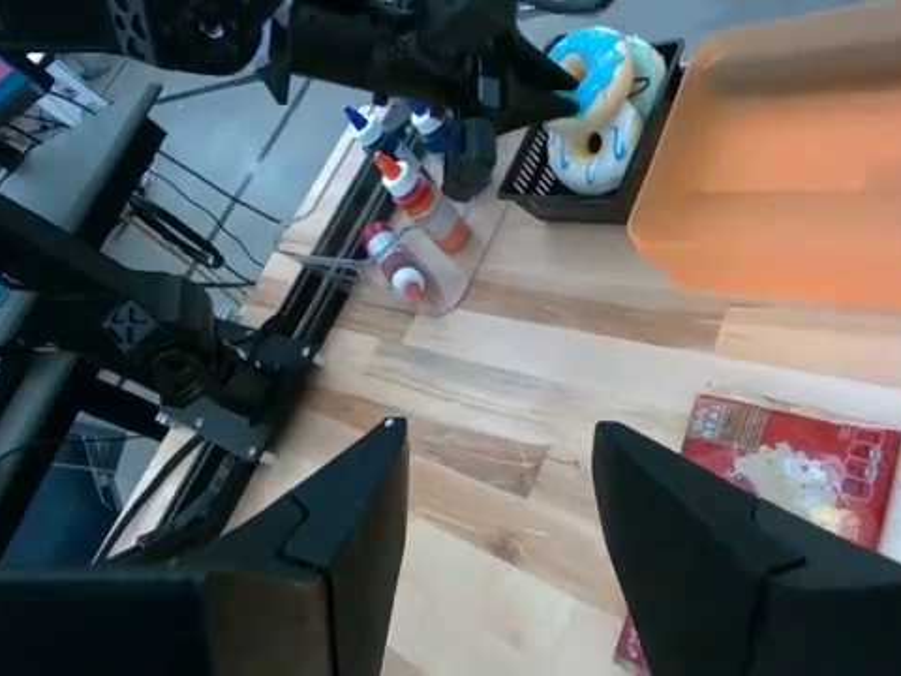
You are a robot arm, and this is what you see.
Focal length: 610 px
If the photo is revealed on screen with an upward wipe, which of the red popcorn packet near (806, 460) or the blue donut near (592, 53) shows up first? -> The red popcorn packet
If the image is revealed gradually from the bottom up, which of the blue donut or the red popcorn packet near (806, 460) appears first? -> The red popcorn packet
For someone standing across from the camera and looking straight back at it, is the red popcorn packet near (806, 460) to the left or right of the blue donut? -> Left
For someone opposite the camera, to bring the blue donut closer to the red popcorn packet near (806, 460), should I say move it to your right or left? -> Left
